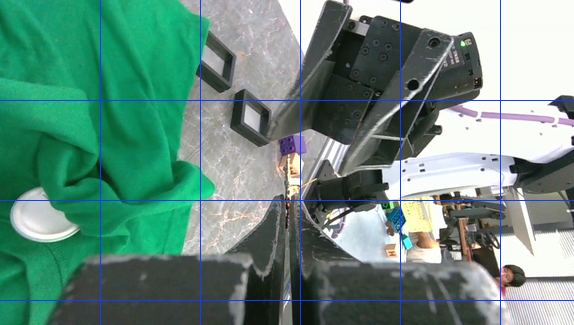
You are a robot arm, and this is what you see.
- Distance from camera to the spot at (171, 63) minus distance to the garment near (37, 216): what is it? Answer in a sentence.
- The gap is 156 millimeters.
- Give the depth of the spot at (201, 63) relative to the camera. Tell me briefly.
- Close to 391 millimeters.
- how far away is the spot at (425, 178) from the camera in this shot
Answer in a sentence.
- I'd estimate 483 millimeters.
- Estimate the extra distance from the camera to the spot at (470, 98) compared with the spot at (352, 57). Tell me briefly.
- By about 54 millimeters.
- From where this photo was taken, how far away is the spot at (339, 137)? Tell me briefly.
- 247 millimeters from the camera.
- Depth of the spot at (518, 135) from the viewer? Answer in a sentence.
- I'd estimate 362 millimeters.
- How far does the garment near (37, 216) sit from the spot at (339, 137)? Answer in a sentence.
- My estimate is 233 millimeters.
